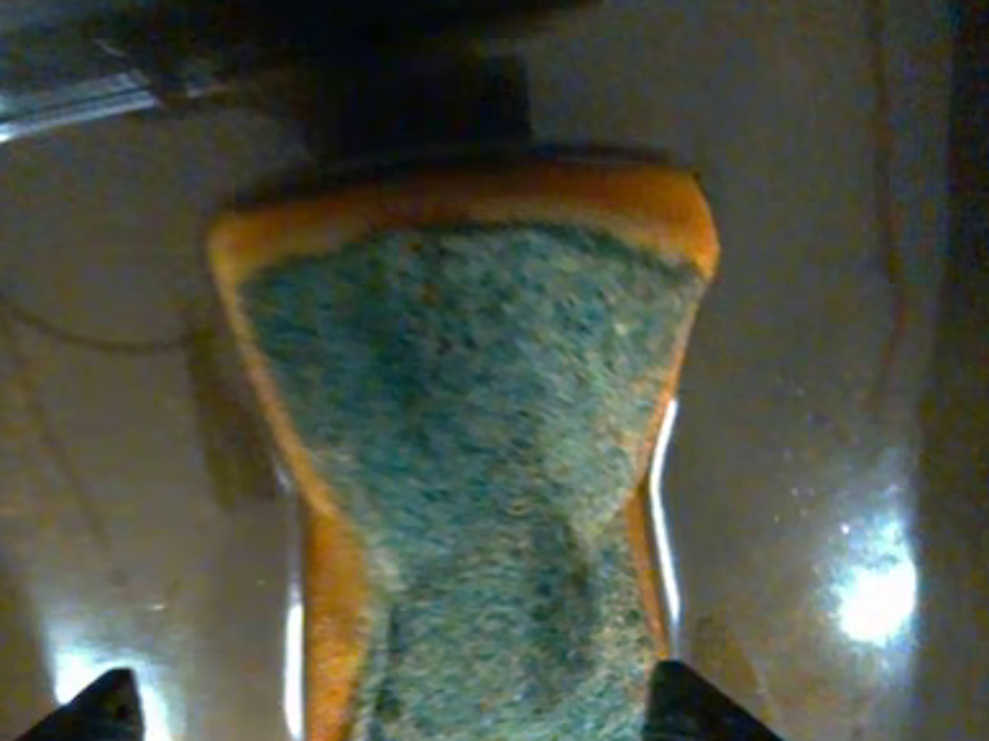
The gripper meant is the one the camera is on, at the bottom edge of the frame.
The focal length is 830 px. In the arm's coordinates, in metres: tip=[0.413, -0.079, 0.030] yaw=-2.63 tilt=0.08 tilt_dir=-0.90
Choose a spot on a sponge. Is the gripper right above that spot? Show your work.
Sponge: pixel (474, 468)
Going straight down, the gripper lands at: (397, 622)
Error right in the picture ≈ 0.010 m
Error up in the picture ≈ 0.022 m
Picture right, in the arm's axes = (cos(yaw), sin(yaw)) = (cos(-2.63), sin(-2.63)) = (-0.872, -0.490)
Picture up, in the arm's axes = (-sin(yaw), cos(yaw)) = (0.490, -0.872)
Move = error right × picture right + error up × picture up = 0.010 × (-0.872, -0.490) + 0.022 × (0.490, -0.872) = (0.002, -0.024) m
Goal = tip + move = (0.413, -0.079) + (0.002, -0.024) = (0.415, -0.103) m
Distance to move = √(0.002² + (-0.024)²) = 0.024 m
Lined up (within 0.02 m)? 0.024 ≥ 0.02, so no
